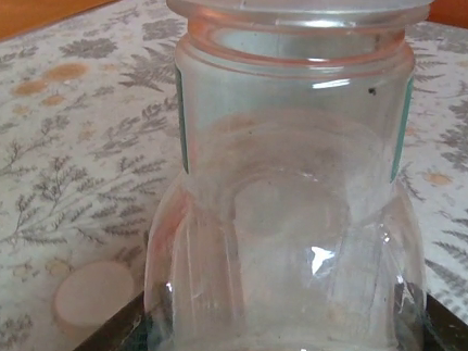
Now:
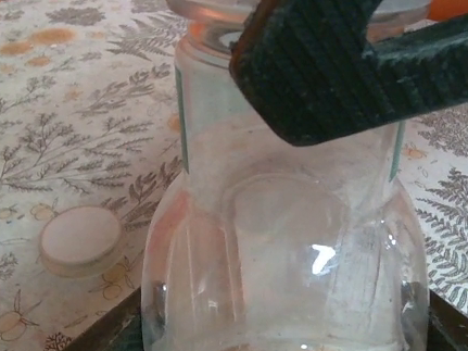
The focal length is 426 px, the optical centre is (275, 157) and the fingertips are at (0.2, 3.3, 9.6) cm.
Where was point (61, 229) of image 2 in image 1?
[75, 287]
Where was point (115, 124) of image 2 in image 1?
[128, 164]
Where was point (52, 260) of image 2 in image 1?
[67, 323]
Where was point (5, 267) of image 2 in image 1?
[21, 331]
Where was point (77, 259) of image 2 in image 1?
[91, 320]
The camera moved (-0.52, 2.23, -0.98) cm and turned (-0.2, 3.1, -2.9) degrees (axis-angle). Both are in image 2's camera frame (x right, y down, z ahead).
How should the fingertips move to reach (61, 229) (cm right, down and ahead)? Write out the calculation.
In image 1: (75, 287)
Lens distortion: small
With the camera's turn undone = (75, 287) rotated by (0.2, -3.1, 2.9) degrees = (40, 278)
Parallax in y = 278 - 229 = 49 px
Pixels from centre = 278 - 157 = 121 px
Depth = (focal length * move down - pixels from centre * move ahead) / parallax = (426 * 2.23 - 121 * (-0.98)) / 49 = (949.98 - (-118.58)) / 49 = 1068.56 / 49 = 21.8 cm
Right of the camera = (x - centre x) * depth / focal length = (61 - 275) * 21.8 / 426 = -11.0 cm
Down from the camera = (y - centre y) * depth / focal length = (229 - 157) * 21.8 / 426 = 3.7 cm
Offset = (right, down, depth) - fingertips = (-11.0, 3.7, 21.8) - (0.2, 3.3, 9.6) = (-11.2, 0.4, 12.2) cm
Is that point where the fingertips would close? no
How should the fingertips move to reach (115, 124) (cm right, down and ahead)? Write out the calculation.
In image 1: (128, 164)
Lens distortion: small
With the camera's turn undone = (128, 164) rotated by (0.2, -3.1, 2.9) degrees = (102, 154)
Parallax in y = 154 - 124 = 30 px
Pixels from centre = 154 - 157 = -3 px
Depth = (focal length * move down - pixels from centre * move ahead) / parallax = (426 * 2.23 - (-3) * (-0.98)) / 30 = (949.98 - 2.94) / 30 = 947.04 / 30 = 31.6 cm
Right of the camera = (x - centre x) * depth / focal length = (115 - 275) * 31.6 / 426 = -11.9 cm
Down from the camera = (y - centre y) * depth / focal length = (124 - 157) * 31.6 / 426 = -2.4 cm
Offset = (right, down, depth) - fingertips = (-11.9, -2.4, 31.6) - (0.2, 3.3, 9.6) = (-12.1, -5.7, 22.0) cm
Is that point where the fingertips would close? no
